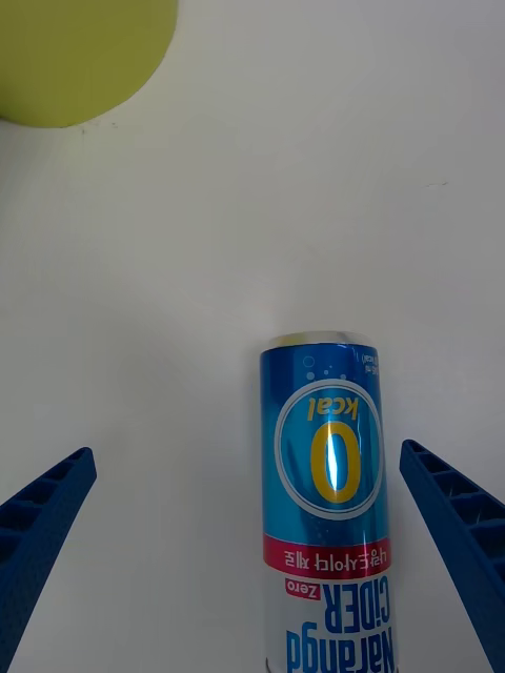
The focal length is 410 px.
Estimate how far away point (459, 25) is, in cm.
23.2
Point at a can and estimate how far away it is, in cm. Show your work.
Position in the image: (326, 550)
Opposite edges: (263, 505), (386, 501)
Apparent size = √((386 − 263)² + (505 − 501)²) = 123 px
True size ≈ 4.9 cm
Depth = focal length × true size ÷ apparent size = 410 × 4.9 ÷ 123 = 16.3 cm
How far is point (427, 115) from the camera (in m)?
0.226
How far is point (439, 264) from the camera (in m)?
0.209
